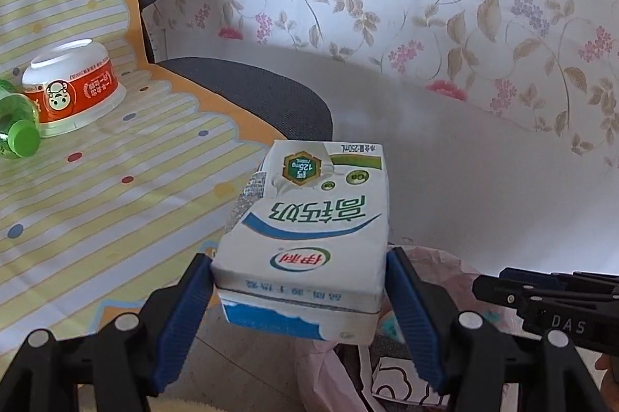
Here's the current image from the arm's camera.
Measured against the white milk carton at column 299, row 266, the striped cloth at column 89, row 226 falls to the left in the image.
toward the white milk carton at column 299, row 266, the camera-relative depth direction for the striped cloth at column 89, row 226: closer
